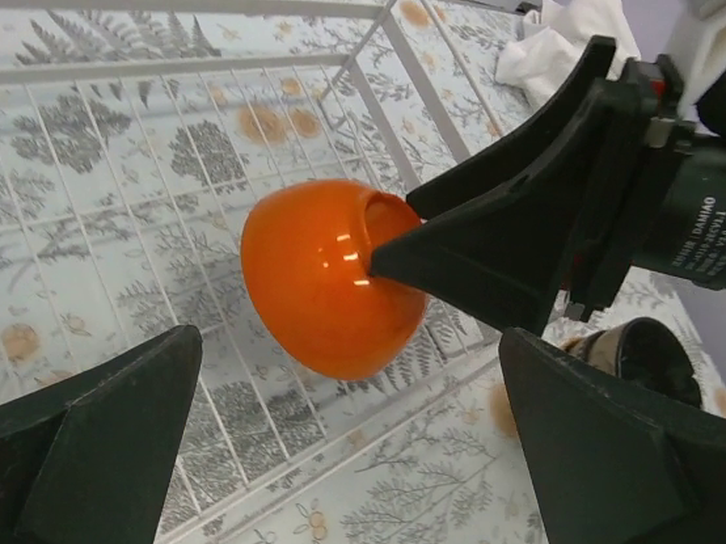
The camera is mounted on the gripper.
Tell me the sideways offset of the dish rack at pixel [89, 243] relative to the end effector.
A) left: 16.2 cm
B) right: 16.2 cm
-> A)
Approach-axis distance from fingertips to the orange bowl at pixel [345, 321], please.
A) 5.7 cm
B) 3.1 cm
C) 1.7 cm
D) 10.3 cm
-> A)
How far forward is the dish rack, measured from the fingertips along where the gripper points?
A) 13.4 cm
B) 24.9 cm
-> A)
What's the lateral misalignment of the orange bowl relative to the jaws?
-> Left: 0.3 cm
